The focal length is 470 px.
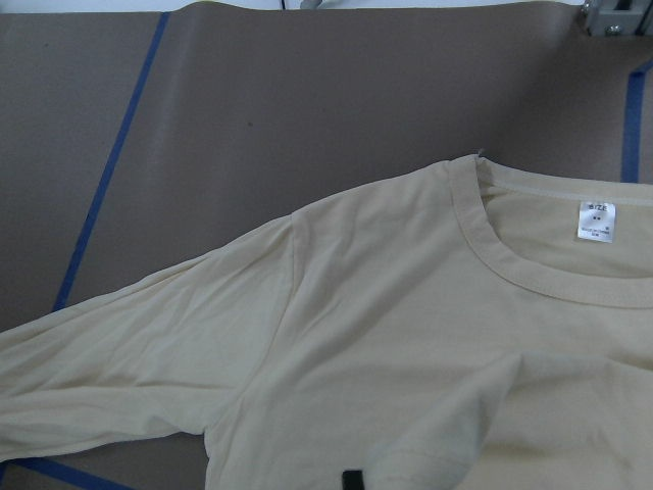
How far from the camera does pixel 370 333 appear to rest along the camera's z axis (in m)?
0.311

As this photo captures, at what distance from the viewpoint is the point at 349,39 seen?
0.391 meters

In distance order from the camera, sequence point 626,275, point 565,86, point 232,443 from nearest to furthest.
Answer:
1. point 626,275
2. point 232,443
3. point 565,86

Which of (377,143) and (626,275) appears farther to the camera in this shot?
(377,143)

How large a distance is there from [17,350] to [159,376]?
12.7 centimetres

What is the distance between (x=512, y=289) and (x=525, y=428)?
8.2cm

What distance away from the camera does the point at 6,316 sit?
0.383 meters

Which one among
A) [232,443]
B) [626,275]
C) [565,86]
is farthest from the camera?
[565,86]

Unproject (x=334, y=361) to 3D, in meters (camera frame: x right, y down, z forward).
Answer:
(0.004, 0.078, 0.310)

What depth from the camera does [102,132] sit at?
16.60 inches

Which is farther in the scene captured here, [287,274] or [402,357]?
[287,274]

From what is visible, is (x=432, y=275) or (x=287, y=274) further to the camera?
(x=287, y=274)

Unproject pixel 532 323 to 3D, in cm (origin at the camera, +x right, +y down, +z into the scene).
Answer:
(12.6, 4.9, 29.0)

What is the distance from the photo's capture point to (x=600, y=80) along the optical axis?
32.8 centimetres

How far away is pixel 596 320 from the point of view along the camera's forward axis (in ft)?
0.926

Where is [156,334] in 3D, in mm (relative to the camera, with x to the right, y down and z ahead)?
(-126, 67, 346)

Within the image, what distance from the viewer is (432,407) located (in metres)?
0.272

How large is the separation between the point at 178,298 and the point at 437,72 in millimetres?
260

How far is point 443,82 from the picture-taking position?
357 millimetres

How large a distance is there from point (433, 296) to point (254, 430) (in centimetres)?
14.6

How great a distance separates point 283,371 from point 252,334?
0.113ft

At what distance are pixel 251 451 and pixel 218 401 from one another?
1.57 inches

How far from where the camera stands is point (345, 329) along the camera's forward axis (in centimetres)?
31.6
